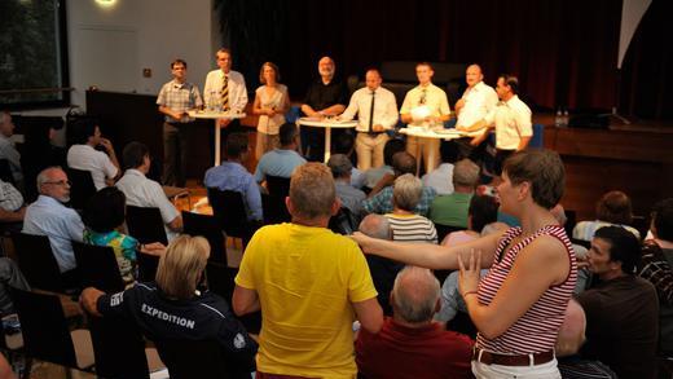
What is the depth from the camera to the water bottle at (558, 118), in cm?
932.4
